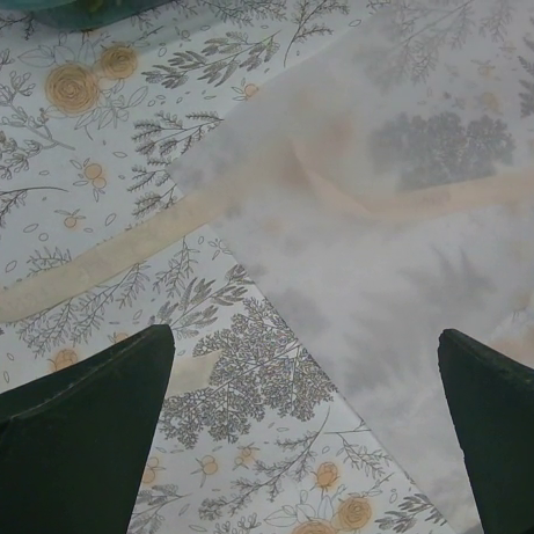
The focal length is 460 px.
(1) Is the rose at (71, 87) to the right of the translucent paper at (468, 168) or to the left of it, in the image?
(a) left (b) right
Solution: (a) left
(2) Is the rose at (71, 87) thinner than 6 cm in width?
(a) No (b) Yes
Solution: (b) Yes
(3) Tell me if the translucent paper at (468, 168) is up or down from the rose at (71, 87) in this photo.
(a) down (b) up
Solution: (a) down
